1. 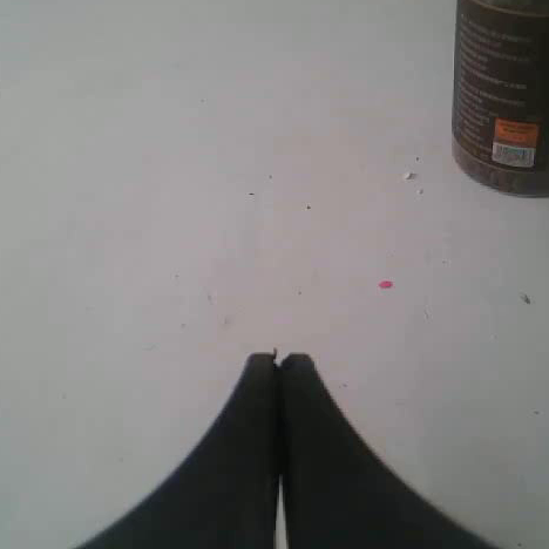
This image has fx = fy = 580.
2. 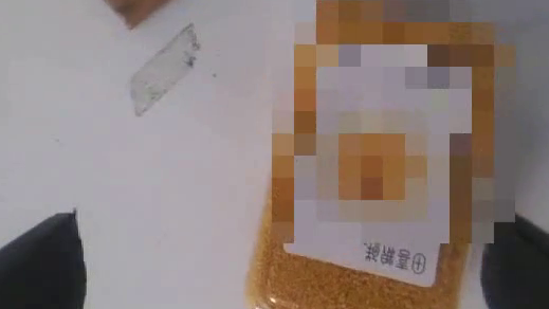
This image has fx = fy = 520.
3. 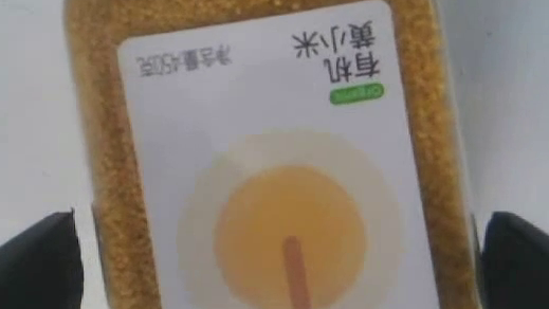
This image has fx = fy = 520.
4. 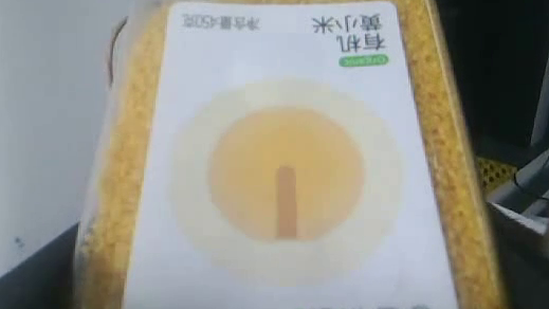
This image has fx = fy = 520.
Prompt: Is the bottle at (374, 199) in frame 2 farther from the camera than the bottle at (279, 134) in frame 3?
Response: Yes.

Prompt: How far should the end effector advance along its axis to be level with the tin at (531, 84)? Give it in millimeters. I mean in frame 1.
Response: 154 millimetres.

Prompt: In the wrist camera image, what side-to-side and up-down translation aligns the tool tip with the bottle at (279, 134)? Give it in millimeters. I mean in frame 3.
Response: Left 1 millimetre and up 30 millimetres.

